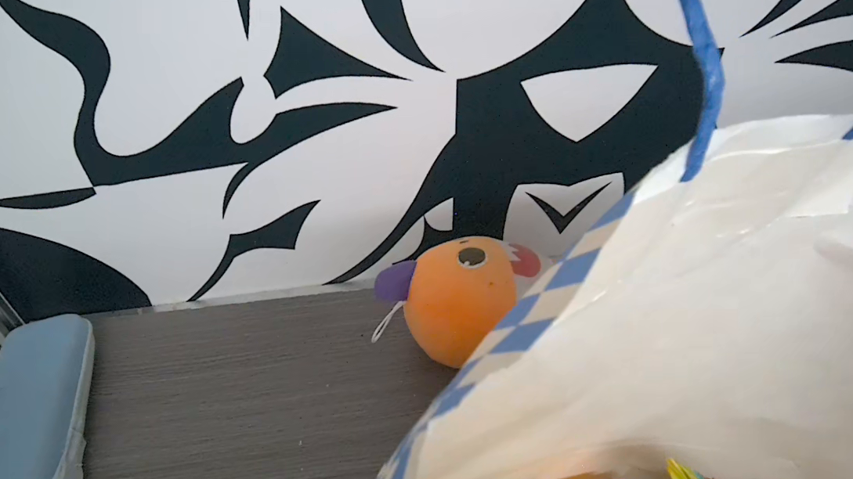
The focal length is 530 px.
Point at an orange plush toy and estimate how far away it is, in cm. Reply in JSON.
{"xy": [453, 290], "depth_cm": 39.0}
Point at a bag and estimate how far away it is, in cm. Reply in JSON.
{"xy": [829, 322], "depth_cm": 21.1}
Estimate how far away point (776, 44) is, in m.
0.451
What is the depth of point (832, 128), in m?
0.167
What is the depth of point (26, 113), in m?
0.425
